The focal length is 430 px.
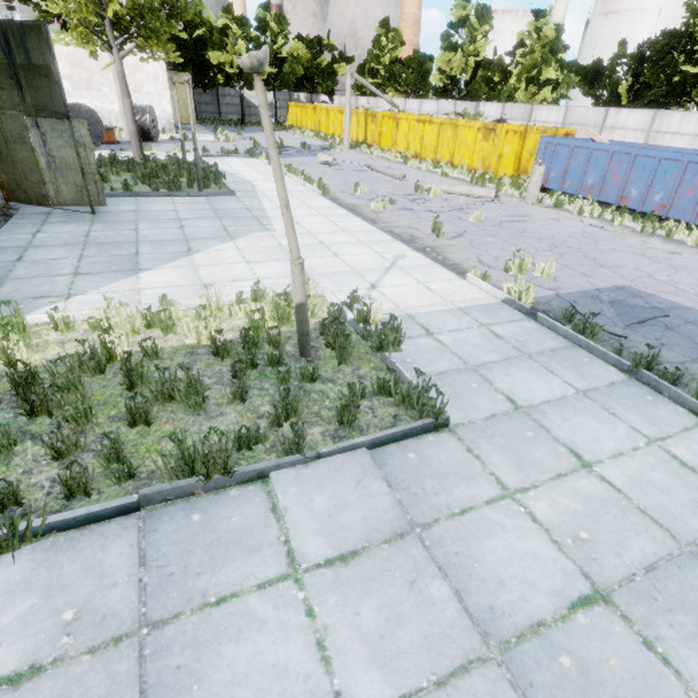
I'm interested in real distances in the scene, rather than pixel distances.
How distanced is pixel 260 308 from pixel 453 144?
22888 millimetres

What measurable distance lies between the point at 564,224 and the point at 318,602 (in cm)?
1459

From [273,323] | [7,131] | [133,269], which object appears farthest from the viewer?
[7,131]

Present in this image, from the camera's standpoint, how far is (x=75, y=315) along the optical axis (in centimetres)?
637

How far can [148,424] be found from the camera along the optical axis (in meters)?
4.42

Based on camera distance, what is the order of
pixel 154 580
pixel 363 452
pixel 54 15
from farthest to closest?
pixel 54 15
pixel 363 452
pixel 154 580

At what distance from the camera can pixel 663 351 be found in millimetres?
6340

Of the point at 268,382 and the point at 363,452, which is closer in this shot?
the point at 363,452

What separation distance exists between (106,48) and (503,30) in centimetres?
7246

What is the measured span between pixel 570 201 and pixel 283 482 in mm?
16885

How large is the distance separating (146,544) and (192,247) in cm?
771

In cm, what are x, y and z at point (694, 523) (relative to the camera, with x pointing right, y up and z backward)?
(304, -153, -354)

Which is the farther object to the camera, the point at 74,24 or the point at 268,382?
the point at 74,24

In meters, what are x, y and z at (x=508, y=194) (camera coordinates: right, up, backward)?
(7.04, 6.73, -18.66)

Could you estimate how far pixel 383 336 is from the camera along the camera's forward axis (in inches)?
234

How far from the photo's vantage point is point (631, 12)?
49.3m

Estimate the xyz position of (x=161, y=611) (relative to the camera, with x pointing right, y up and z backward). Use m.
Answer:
(-1.23, -1.73, -2.84)

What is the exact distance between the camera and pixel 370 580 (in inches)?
120

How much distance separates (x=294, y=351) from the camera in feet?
19.4

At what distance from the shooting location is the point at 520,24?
67342mm

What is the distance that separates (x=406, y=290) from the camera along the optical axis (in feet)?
26.6

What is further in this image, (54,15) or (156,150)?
(156,150)

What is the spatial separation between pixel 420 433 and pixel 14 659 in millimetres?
3424
